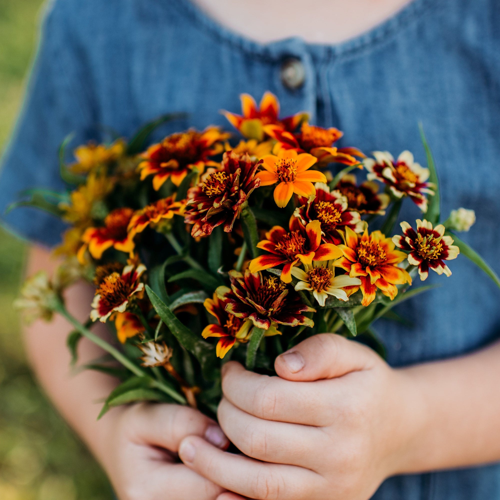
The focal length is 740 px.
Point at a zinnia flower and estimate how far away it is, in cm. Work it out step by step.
Pixel: (315, 143)
Opposite edges: (264, 129), (365, 156)
Size in pixels = sqrt((365 - 264)**2 + (156 - 129)**2) = 105 px
Physical size ~ 4.1 cm
Distance = focal length * physical size / size in pixels = 740 * 4.1 / 105 = 28.9 cm
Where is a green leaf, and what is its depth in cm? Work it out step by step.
Pixel: (433, 180)
Opposite edges: (420, 123), (435, 224)
Size in pixels = sqrt((435 - 420)**2 + (224 - 123)**2) = 102 px
Physical size ~ 4.1 cm
Distance = focal length * physical size / size in pixels = 740 * 4.1 / 102 = 29.7 cm
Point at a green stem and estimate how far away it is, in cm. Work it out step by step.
Pixel: (115, 352)
Opposite edges: (54, 307), (185, 403)
Size in pixels = sqrt((185 - 54)**2 + (403 - 307)**2) = 162 px
Physical size ~ 6.9 cm
Distance = focal length * physical size / size in pixels = 740 * 6.9 / 162 = 31.5 cm
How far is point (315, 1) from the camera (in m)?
0.39
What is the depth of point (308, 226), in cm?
25.9
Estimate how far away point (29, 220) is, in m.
0.46
